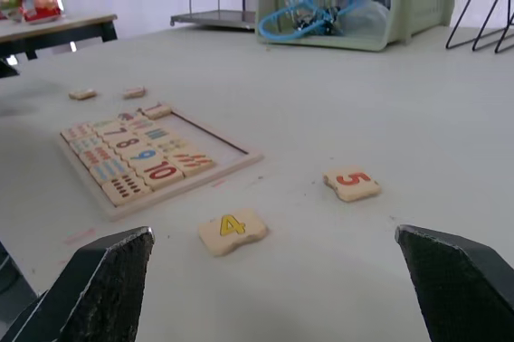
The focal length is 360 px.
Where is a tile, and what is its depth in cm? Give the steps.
Location: (237, 228)
Endpoints: (203, 243), (261, 220)
Size in pixels = √((261 − 203)² + (243 − 220)²) = 62 px
True size ≈ 3.7 cm
Distance = focal length × true size ÷ size in pixels = 360 × 3.7 ÷ 62 = 21.5 cm
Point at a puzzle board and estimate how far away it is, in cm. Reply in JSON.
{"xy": [89, 156], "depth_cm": 31.3}
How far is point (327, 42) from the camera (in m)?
0.565
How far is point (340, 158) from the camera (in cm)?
27.5
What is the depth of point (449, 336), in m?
0.078
